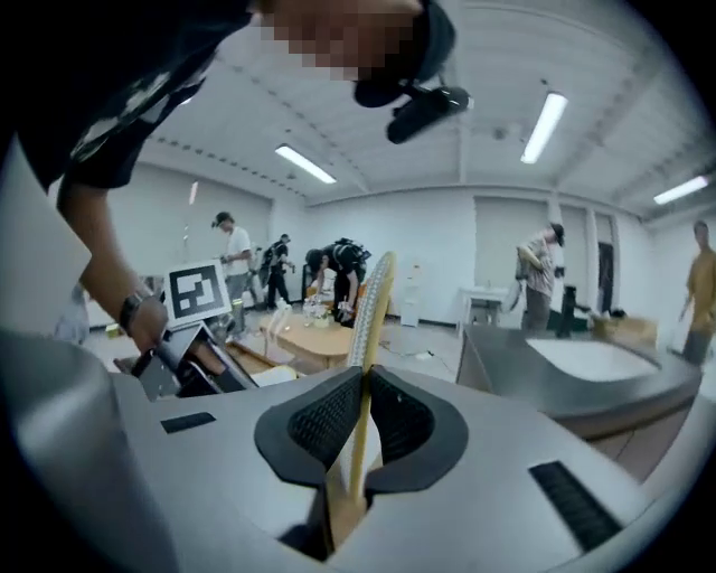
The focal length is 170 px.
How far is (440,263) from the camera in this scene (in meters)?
2.926

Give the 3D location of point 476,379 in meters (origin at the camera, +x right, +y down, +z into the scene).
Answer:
(0.249, 0.215, 0.320)

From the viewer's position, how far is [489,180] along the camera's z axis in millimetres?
2308

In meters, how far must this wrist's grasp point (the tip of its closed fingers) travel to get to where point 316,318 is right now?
1.283

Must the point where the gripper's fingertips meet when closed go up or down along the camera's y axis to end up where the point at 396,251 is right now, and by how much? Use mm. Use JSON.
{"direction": "up", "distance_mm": 735}

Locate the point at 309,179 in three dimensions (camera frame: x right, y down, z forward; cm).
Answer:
(-124.4, -228.9, 319.7)

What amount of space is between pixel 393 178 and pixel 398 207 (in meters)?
0.607

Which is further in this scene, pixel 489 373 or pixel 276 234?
pixel 276 234

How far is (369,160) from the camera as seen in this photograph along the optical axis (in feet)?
8.255

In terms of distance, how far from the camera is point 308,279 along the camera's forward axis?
3.788 meters

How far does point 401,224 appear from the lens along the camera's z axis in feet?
10.489

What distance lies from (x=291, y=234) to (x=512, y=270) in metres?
4.785

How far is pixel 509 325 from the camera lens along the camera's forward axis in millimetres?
2096

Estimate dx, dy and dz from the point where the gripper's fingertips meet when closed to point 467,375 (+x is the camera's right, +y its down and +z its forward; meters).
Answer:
(0.303, 0.213, 0.320)

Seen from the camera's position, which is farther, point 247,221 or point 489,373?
point 247,221

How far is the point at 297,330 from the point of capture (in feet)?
3.966

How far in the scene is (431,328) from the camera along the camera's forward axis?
2.829 m

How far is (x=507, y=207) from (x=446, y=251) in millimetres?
1452

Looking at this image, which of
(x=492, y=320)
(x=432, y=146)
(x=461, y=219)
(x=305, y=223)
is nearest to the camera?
(x=432, y=146)

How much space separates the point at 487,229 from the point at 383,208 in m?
2.056

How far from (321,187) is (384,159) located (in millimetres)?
1777

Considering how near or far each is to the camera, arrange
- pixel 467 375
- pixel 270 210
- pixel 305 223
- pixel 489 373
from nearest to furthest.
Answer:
pixel 489 373, pixel 467 375, pixel 270 210, pixel 305 223

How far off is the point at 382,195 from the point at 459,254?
6.489ft

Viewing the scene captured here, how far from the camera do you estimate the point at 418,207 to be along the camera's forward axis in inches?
119.49

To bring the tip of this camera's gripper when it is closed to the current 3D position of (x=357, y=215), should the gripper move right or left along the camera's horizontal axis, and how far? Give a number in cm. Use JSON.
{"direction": "left", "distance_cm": 20.9}

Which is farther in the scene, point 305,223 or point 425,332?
point 305,223

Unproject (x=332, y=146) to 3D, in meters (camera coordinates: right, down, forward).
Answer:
(-0.525, -2.138, 2.132)
